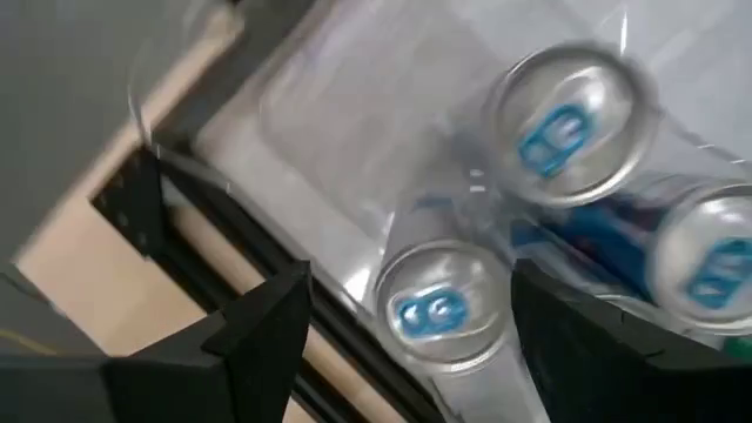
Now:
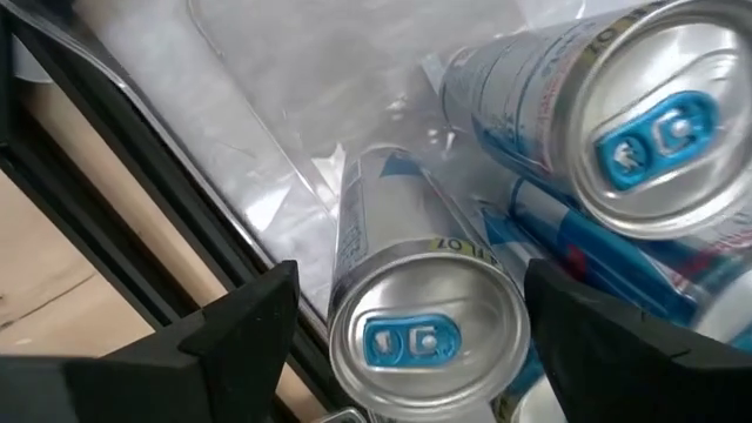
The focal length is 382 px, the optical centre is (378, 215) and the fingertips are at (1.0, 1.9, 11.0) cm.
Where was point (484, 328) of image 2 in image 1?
[485, 295]
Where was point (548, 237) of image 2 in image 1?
[561, 235]
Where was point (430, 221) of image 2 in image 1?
[438, 230]
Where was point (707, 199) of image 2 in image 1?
[618, 168]
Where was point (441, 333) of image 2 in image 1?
[452, 303]
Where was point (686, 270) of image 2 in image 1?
[644, 224]
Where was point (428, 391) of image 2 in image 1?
[457, 351]
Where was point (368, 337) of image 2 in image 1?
[400, 313]
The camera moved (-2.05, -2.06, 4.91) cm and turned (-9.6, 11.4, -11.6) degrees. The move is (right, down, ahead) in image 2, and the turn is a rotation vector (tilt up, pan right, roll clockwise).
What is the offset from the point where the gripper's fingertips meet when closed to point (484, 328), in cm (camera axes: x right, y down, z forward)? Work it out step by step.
In image 1: (485, 295)
Lens distortion: small
With the camera's turn undone = (485, 295) rotated by (9.6, -11.4, 11.6) degrees = (394, 240)
Disparity in x = 394 - 484 = -90 px
Pixels from centre = 394 - 378 = 16 px
Depth = (focal length * move right - pixels from centre * move ahead) / disparity = (382 * (-2.05) - 16 * 4.91) / (-90) = (-783.1 - 78.56) / (-90) = -861.66 / (-90) = 9.6 cm
Right of the camera = (x - centre x) * depth / focal length = (484 - 378) * 9.6 / 382 = 2.7 cm
Down from the camera = (y - centre y) * depth / focal length = (328 - 215) * 9.6 / 382 = 2.8 cm
From the fingertips = (right, down, depth) - fingertips = (2.7, 2.8, 9.6) - (1.0, 1.9, 11.0) = (1.7, 0.9, -1.4) cm
Would closing now pinch that exact spot? yes
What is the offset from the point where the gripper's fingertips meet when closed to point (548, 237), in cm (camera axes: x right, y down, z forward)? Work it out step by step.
In image 1: (561, 235)
Lens distortion: small
With the camera's turn undone = (561, 235) rotated by (9.6, -11.4, 11.6) degrees = (474, 198)
Disparity in x = 474 - 548 = -74 px
Pixels from centre = 474 - 378 = 96 px
Depth = (focal length * move right - pixels from centre * move ahead) / disparity = (382 * (-2.05) - 96 * 4.91) / (-74) = (-783.1 - 471.36) / (-74) = -1254.46 / (-74) = 17.0 cm
Right of the camera = (x - centre x) * depth / focal length = (548 - 378) * 17.0 / 382 = 7.6 cm
Down from the camera = (y - centre y) * depth / focal length = (237 - 215) * 17.0 / 382 = 1.0 cm
From the fingertips = (right, down, depth) - fingertips = (7.6, 1.0, 17.0) - (1.0, 1.9, 11.0) = (6.6, -0.9, 6.0) cm
Would closing now pinch that exact spot? no
